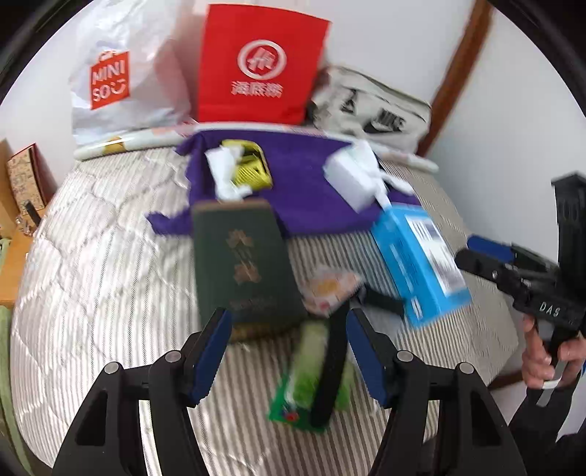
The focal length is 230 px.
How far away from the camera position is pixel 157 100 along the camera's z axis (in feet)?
0.885

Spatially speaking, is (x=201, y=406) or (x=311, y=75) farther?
(x=311, y=75)

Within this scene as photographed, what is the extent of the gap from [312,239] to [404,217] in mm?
126

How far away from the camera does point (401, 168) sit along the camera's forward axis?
1.614ft

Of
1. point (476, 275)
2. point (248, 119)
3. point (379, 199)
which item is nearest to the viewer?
point (476, 275)

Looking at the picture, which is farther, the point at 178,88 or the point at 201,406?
the point at 178,88

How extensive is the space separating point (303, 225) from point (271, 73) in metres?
0.321

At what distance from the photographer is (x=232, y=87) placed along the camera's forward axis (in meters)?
0.333

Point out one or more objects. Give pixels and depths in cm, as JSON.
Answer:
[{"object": "black strap", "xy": [335, 362], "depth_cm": 17.2}, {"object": "green packet", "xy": [303, 370], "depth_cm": 16.6}]

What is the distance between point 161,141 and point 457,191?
819 millimetres

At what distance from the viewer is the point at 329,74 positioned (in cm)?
36.7

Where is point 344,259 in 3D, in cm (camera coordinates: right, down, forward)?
(7.0, 0.6, 28.0)

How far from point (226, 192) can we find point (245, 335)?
171 millimetres

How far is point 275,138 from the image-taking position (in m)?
0.361

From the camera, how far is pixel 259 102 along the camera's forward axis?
374 mm

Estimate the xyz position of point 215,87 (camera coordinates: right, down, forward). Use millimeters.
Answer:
(-140, -318, 325)

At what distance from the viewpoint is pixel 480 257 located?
12.7 centimetres

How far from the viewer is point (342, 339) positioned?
18.6cm
